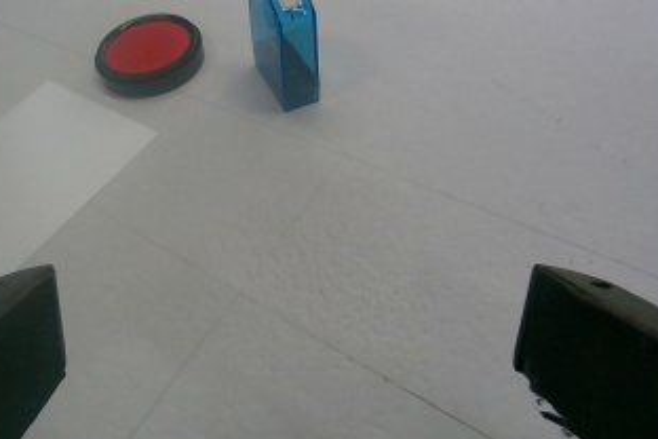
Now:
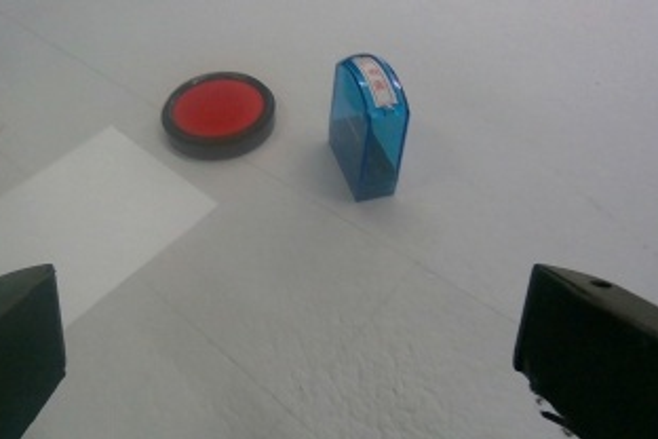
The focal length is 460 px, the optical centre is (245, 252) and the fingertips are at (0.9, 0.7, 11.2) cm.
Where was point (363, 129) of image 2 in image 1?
[277, 37]
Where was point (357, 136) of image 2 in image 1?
[275, 47]
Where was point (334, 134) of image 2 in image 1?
[258, 55]
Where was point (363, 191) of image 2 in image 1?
[290, 100]
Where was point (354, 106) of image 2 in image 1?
[268, 19]
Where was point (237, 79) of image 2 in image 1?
[162, 19]
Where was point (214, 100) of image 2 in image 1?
[143, 41]
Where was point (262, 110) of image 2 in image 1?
[189, 43]
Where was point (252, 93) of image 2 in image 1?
[178, 30]
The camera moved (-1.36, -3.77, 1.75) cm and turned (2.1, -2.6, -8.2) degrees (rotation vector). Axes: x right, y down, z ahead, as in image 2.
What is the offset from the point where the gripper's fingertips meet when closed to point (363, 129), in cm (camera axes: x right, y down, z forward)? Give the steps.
Same point in image 1: (277, 37)
Lens distortion: small
With the camera's turn undone = (277, 37) rotated by (-2.1, 2.6, 8.2) degrees = (326, 64)
Parallax in y = 64 − 129 = -65 px
Pixels from centre = 64 − 252 = -188 px
Depth = (focal length × move down − pixels from centre × move ahead) ÷ parallax = (460 × (-3.77) − (-188) × 1.75) ÷ (-65) = (-1734.2 − (-329)) ÷ (-65) = -1405.2 ÷ (-65) = 21.6 cm
Right of the camera = (x − centre x) × depth ÷ focal length = (363 − 245) × 21.6 ÷ 460 = 5.5 cm
Down from the camera = (y − centre y) × depth ÷ focal length = (129 − 252) × 21.6 ÷ 460 = -5.8 cm
Offset = (right, down, depth) − fingertips = (5.5, -5.8, 21.6) − (0.9, 0.7, 11.2) = (4.6, -6.5, 10.4) cm
Would closing now pinch that exact spot? no
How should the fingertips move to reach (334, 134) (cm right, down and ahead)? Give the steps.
Same point in image 1: (258, 55)
Lens distortion: small
With the camera's turn undone = (258, 55) rotated by (-2.1, 2.6, 8.2) degrees = (305, 79)
Parallax in y = 79 − 134 = -55 px
Pixels from centre = 79 − 252 = -173 px
Depth = (focal length × move down − pixels from centre × move ahead) ÷ parallax = (460 × (-3.77) − (-173) × 1.75) ÷ (-55) = (-1734.2 − (-302.75)) ÷ (-55) = -1431.45 ÷ (-55) = 26.0 cm
Right of the camera = (x − centre x) × depth ÷ focal length = (334 − 245) × 26.0 ÷ 460 = 5.0 cm
Down from the camera = (y − centre y) × depth ÷ focal length = (134 − 252) × 26.0 ÷ 460 = -6.7 cm
Offset = (right, down, depth) − fingertips = (5.0, -6.7, 26.0) − (0.9, 0.7, 11.2) = (4.1, -7.4, 14.8) cm
Would closing now pinch that exact spot? no
